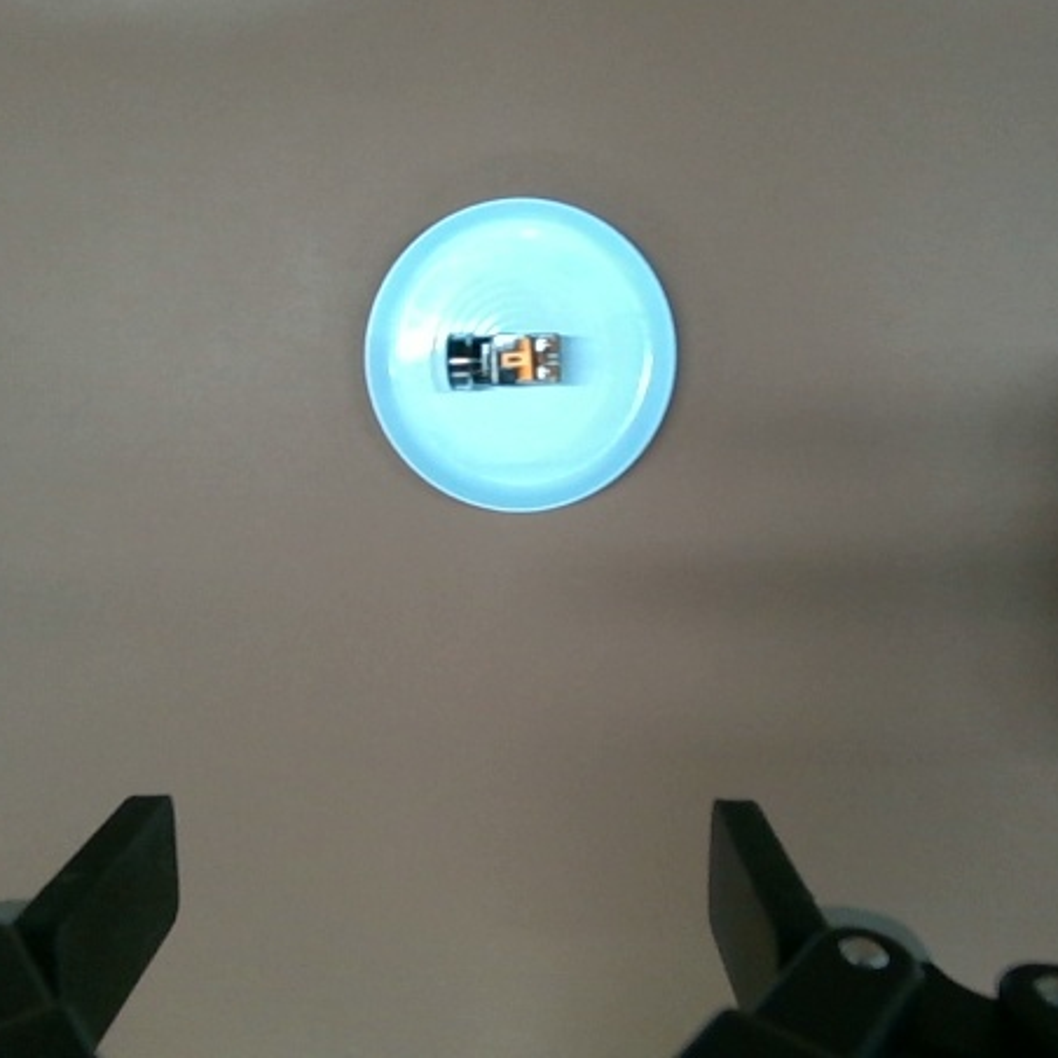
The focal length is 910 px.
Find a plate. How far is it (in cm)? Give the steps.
Position in the image: (523, 455)
Endpoints: (363, 355), (677, 355)
Size in the image = 677 - 363 = 314 px
Physical size: about 18.9 cm
Distance = focal length * physical size / size in the image = 910 * 18.9 / 314 = 54.8 cm
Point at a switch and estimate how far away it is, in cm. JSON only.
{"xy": [509, 361], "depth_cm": 53.2}
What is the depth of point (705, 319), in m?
0.55
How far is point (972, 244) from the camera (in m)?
0.53
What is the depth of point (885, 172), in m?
0.53
